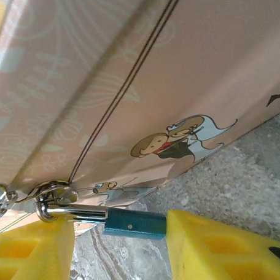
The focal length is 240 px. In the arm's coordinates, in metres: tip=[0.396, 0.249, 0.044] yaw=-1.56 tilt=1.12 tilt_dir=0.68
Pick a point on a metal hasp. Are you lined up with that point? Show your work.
Metal hasp: pixel (50, 197)
Where the gripper would land, going straight down: (120, 223)
Error right in the image ≈ -0.004 m
Error up in the image ≈ 0.009 m
Image right, in the arm's axes = (cos(yaw), sin(yaw)) = (cos(-1.56), sin(-1.56)) = (0.011, -1.000)
Image up, in the arm's axes = (-sin(yaw), cos(yaw)) = (1.000, 0.011)
Move = error right × image right + error up × image up = -0.004 × (0.011, -1.000) + 0.009 × (1.000, 0.011) = (0.009, 0.004) m
New position = tip + move = (0.396, 0.249) + (0.009, 0.004) = (0.405, 0.253) m
Distance to move = √(0.009² + 0.004²) = 0.010 m
Lined up (within 0.02 m)? 0.010 < 0.02, so yes
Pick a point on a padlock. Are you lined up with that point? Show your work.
Padlock: pixel (135, 223)
Where the gripper would land, going straight down: (120, 223)
Error right in the image ≈ 0.006 m
Error up in the image ≈ 0.000 m
Image right, in the arm's axes = (cos(yaw), sin(yaw)) = (cos(-1.56), sin(-1.56)) = (0.011, -1.000)
Image up, in the arm's axes = (-sin(yaw), cos(yaw)) = (1.000, 0.011)
Move = error right × image right + error up × image up = 0.006 × (0.011, -1.000) + 0.000 × (1.000, 0.011) = (0.000, -0.006) m
New position = tip + move = (0.396, 0.249) + (0.000, -0.006) = (0.396, 0.243) m
Distance to move = √(0.000² + (-0.006)²) = 0.006 m
Lined up (within 0.02 m)? 0.006 < 0.02, so yes
